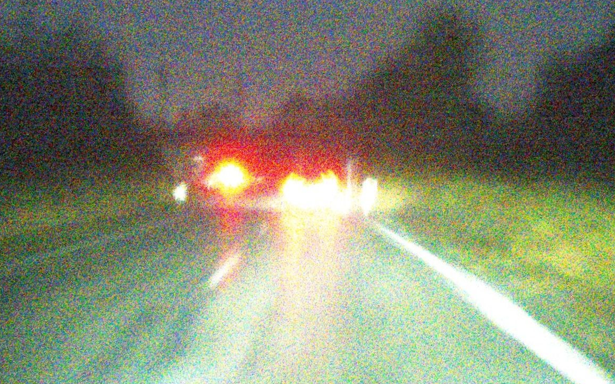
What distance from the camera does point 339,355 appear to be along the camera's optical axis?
734 centimetres

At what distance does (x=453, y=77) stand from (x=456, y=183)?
7.05 meters

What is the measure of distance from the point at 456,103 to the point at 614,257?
31698 mm

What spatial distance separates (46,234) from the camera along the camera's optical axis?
2224 cm

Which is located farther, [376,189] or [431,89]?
[431,89]

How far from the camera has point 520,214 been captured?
88.8 feet

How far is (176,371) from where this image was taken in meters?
6.72

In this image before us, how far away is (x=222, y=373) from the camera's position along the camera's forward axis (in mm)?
6649

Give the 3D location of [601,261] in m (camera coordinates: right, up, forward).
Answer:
(6.00, -1.36, 17.16)

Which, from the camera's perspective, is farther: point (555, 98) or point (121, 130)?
point (121, 130)

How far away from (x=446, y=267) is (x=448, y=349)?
7050 mm

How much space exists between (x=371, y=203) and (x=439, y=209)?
5399 millimetres

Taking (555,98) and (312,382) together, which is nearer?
(312,382)

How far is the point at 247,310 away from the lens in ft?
31.8

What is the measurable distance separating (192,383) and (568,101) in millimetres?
25256

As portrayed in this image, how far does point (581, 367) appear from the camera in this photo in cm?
691

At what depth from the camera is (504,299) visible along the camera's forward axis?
10160 mm

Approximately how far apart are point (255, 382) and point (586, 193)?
19.5 m

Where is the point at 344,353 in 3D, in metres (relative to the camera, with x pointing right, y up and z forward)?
(0.32, -1.33, 7.41)

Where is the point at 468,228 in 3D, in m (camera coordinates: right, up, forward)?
(5.52, -1.20, 28.98)

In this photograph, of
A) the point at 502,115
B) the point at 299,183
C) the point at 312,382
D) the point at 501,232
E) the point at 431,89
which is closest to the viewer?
the point at 312,382

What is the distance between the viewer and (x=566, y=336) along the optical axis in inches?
314

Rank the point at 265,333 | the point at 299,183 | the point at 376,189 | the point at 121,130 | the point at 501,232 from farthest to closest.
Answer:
the point at 121,130 > the point at 376,189 > the point at 299,183 > the point at 501,232 > the point at 265,333
